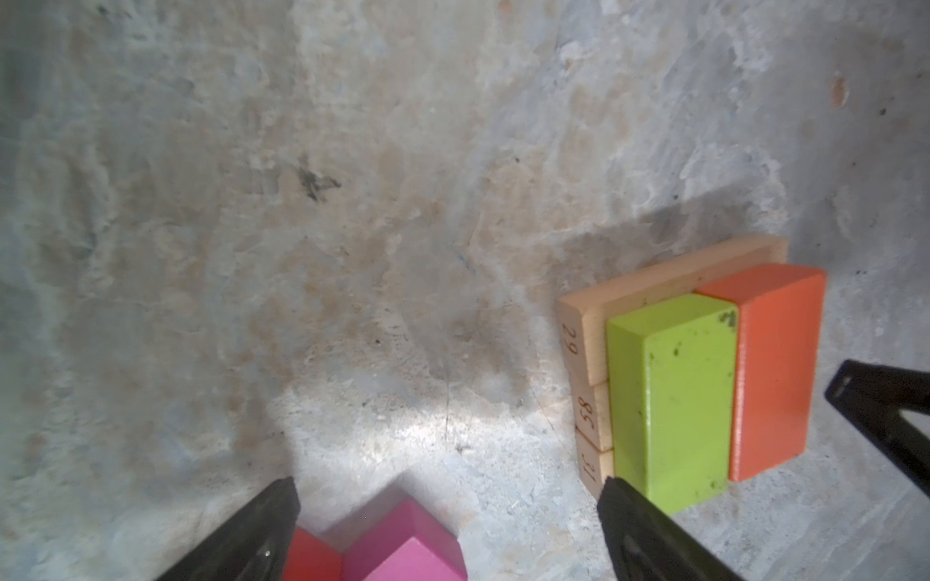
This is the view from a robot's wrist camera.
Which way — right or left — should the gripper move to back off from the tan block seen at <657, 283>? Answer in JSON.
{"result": "left"}
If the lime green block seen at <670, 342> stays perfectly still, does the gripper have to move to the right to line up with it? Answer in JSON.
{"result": true}
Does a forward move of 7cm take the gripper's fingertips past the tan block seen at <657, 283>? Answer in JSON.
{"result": true}
